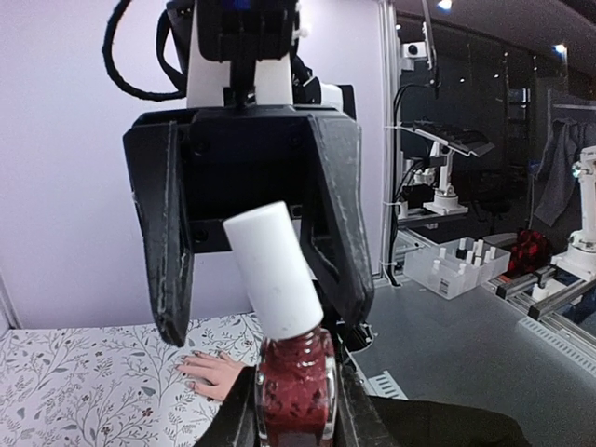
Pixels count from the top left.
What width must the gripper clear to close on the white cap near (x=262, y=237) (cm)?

1.5 centimetres.

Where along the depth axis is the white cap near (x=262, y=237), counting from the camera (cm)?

6.9 centimetres.

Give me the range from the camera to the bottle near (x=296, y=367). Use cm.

7.0 centimetres.

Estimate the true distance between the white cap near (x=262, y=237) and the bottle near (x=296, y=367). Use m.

0.032 metres.

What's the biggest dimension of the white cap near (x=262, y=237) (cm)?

3.0 centimetres.

